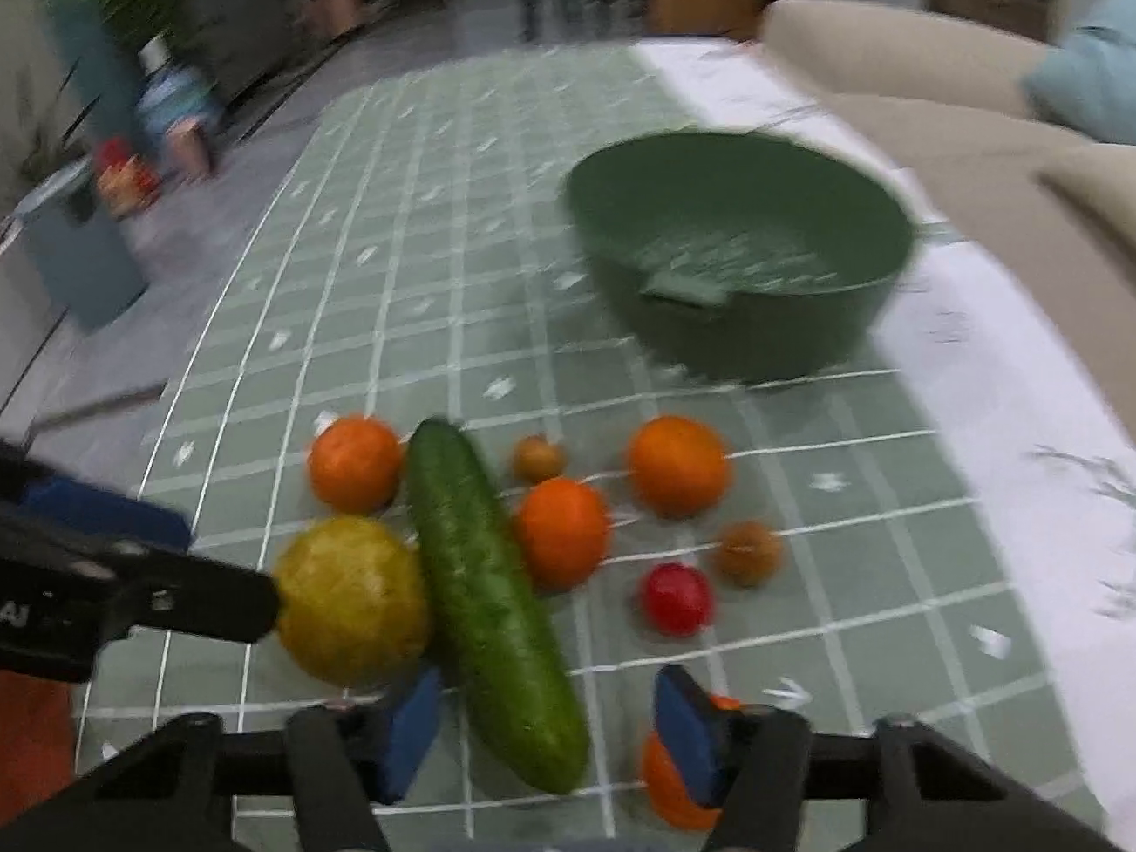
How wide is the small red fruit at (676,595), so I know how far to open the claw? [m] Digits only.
0.027
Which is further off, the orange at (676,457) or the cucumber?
orange
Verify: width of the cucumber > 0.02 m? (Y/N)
Y.
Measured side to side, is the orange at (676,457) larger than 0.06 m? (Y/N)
N.
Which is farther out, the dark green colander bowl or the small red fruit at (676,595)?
dark green colander bowl
